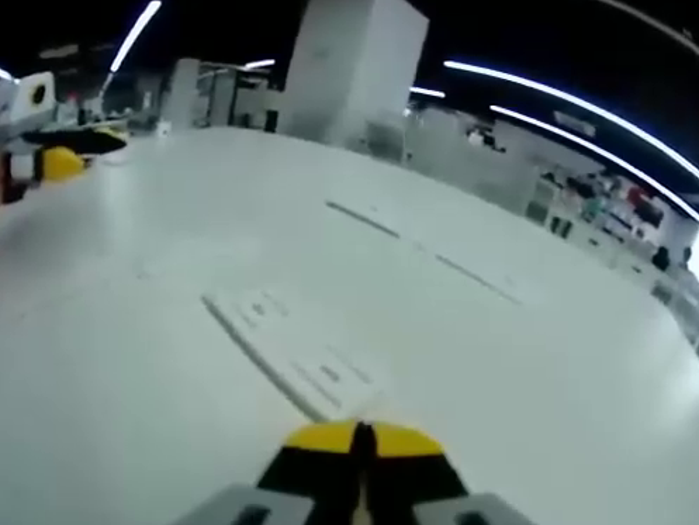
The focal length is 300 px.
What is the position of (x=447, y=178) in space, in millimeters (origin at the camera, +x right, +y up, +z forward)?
(377, 331, 1071)

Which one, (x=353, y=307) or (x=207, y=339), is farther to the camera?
(x=353, y=307)

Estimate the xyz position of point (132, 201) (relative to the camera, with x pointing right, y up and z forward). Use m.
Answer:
(-0.278, 0.083, 0.301)

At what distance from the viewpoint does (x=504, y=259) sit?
34.1cm

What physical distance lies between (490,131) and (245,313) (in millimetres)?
5141

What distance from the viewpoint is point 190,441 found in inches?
3.46

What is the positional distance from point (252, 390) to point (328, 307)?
0.266 ft

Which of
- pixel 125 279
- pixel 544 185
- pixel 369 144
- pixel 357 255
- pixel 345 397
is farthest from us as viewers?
pixel 369 144

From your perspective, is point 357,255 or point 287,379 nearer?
point 287,379

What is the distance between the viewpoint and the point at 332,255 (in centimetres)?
25.7

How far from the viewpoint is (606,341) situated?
0.21m

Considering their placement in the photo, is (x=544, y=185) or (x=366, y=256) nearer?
(x=366, y=256)

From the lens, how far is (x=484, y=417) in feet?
0.41

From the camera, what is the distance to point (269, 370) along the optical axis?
132mm

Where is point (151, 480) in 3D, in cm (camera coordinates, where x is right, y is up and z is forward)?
(-7.4, -7.7, 6.7)

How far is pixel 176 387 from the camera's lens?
0.354 ft

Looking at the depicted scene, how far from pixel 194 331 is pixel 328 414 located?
8.6 cm

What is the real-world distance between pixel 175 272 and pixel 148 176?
35.0cm

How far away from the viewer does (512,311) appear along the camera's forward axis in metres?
0.23

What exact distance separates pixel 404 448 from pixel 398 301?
133 millimetres

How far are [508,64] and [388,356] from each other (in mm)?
4637

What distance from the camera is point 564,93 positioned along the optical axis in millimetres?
2905

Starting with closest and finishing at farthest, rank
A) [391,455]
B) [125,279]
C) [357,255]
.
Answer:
[391,455] → [125,279] → [357,255]
